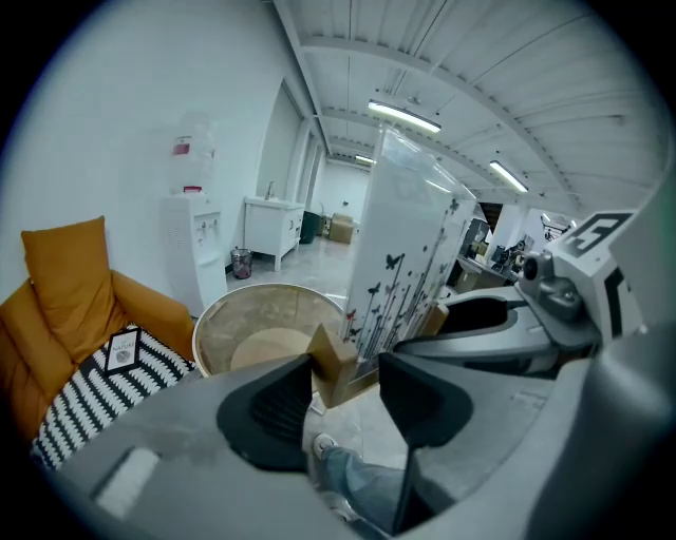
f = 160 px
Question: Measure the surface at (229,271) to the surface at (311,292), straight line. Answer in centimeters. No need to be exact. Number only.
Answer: 130

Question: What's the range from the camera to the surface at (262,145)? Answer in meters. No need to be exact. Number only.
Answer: 1.47

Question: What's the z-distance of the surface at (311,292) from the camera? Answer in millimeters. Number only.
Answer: 807

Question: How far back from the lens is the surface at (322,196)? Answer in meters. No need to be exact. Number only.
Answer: 4.97

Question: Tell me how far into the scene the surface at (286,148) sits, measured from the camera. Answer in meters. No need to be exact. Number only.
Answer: 2.35

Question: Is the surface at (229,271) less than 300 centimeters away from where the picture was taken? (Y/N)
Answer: Y.

